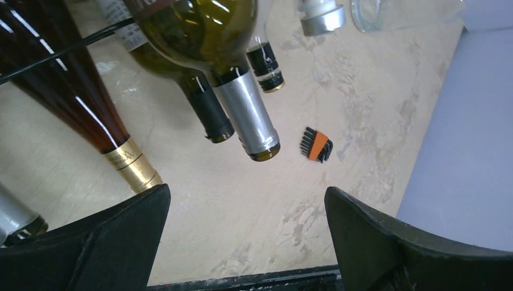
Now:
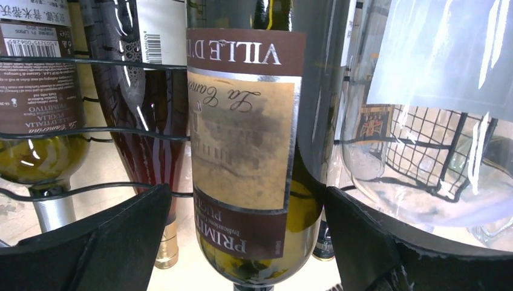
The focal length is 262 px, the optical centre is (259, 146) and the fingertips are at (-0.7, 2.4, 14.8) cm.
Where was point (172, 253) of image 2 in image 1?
[149, 174]
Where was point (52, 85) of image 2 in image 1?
out of view
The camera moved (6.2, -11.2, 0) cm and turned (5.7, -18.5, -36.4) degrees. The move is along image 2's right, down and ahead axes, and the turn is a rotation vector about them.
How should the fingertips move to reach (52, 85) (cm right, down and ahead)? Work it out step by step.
Same point in image 1: out of view, so can't triangulate
Estimated depth ~ 19.0 cm
Right of the camera ~ -15.3 cm
Down from the camera ~ -4.5 cm
From the fingertips = (right, down, depth) - fingertips = (-15.3, -4.5, 19.0) - (-0.7, 2.4, 14.8) = (-14.6, -6.9, 4.2) cm
If I closed now, would that point be between the fingertips? no
